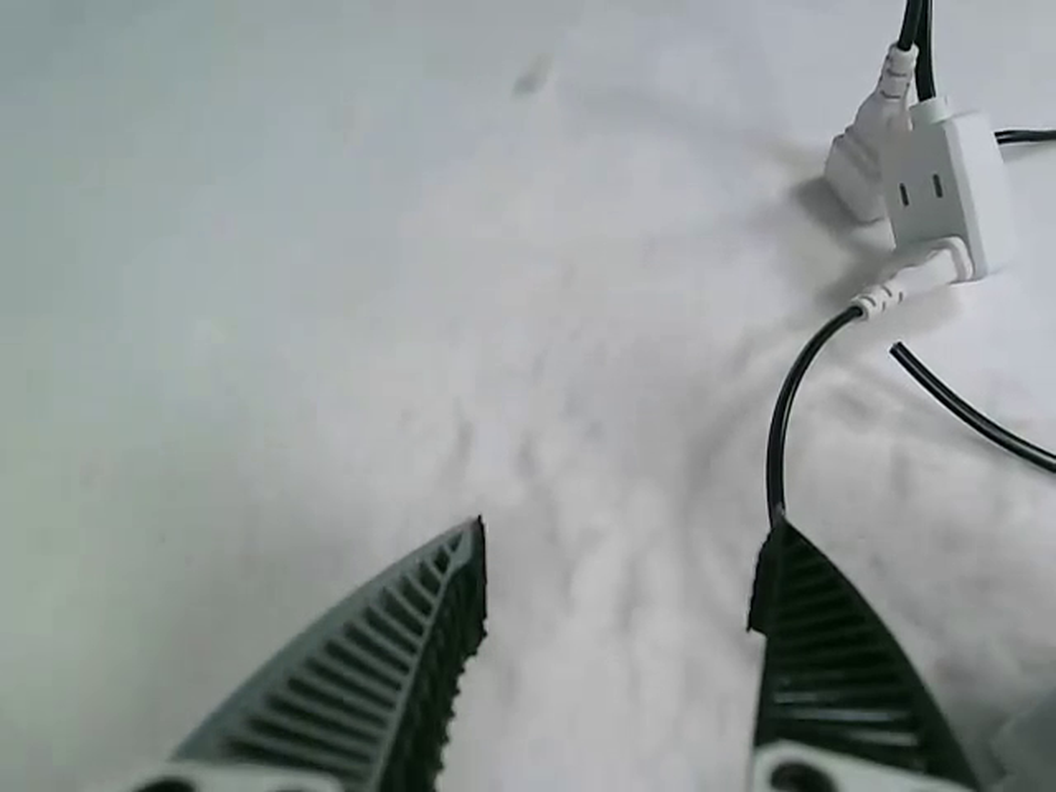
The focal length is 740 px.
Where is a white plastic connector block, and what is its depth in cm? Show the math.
Position in the image: (852, 165)
Opposite edges: (849, 208), (892, 46)
Size in pixels = sqrt((892 - 849)**2 + (208 - 46)**2) = 168 px
True size ~ 5.4 cm
Distance from the camera = focal length * true size / size in pixels = 740 * 5.4 / 168 = 23.8 cm
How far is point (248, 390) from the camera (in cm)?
25.7
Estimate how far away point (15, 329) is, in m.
0.285
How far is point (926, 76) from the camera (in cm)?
23.2
